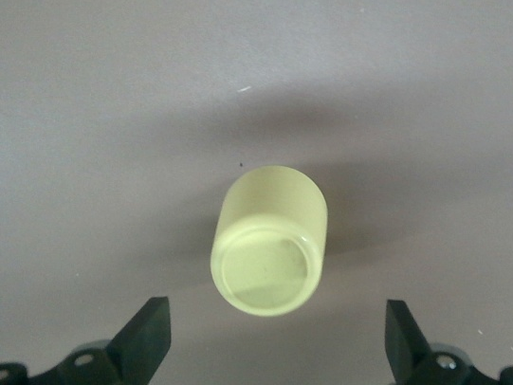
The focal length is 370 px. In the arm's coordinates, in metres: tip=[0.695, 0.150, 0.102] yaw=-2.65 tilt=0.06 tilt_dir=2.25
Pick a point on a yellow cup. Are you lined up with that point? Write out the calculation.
Yellow cup: pixel (270, 234)
Where the gripper would land: (283, 284)
Offset right in the image ≈ -0.006 m
Offset up in the image ≈ 0.027 m
Image right, in the arm's axes = (cos(yaw), sin(yaw)) = (cos(-2.65), sin(-2.65)) = (-0.882, -0.472)
Image up, in the arm's axes = (-sin(yaw), cos(yaw)) = (0.472, -0.882)
Move = offset right × image right + offset up × image up = -0.006 × (-0.882, -0.472) + 0.027 × (0.472, -0.882) = (0.018, -0.021) m
Goal = tip + move = (0.695, 0.150) + (0.018, -0.021) = (0.713, 0.129) m
Distance to move = √(0.018² + (-0.021)²) = 0.028 m
Lined up (within 0.02 m)? 0.028 ≥ 0.02, so no
